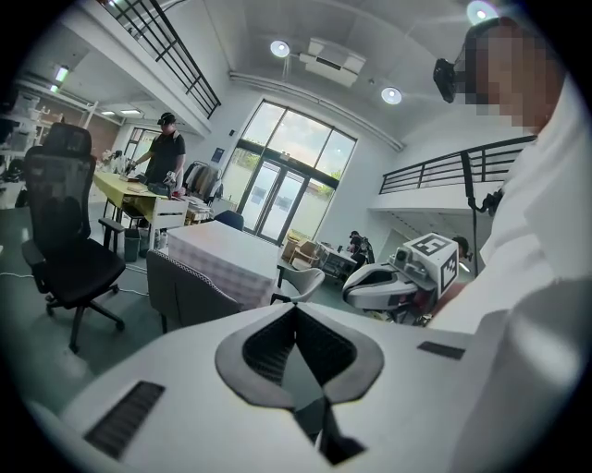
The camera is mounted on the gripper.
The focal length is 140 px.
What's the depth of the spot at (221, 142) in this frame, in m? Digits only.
3.500
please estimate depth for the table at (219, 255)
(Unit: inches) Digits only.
27.9
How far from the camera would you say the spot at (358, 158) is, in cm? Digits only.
397.4
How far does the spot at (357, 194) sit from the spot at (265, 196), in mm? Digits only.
2915
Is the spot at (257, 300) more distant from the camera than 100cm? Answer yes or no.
No.
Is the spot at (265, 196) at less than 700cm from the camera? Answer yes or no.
Yes.
